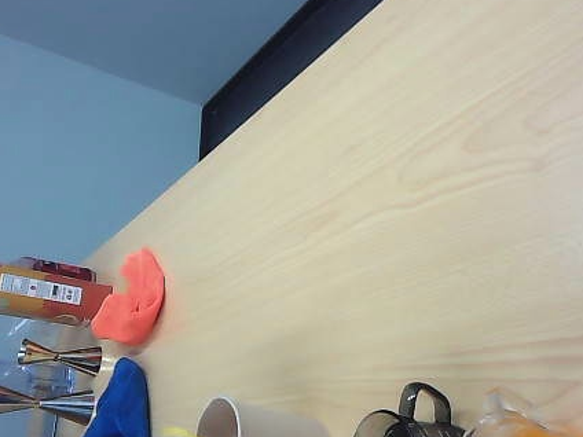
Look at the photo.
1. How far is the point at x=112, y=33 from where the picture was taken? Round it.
233 centimetres
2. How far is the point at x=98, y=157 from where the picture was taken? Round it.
236 centimetres
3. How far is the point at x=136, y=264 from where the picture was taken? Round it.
97 centimetres
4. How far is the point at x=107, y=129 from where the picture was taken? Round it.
243 centimetres
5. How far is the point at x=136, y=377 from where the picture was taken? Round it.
85 centimetres
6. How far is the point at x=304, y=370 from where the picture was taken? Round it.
56 centimetres
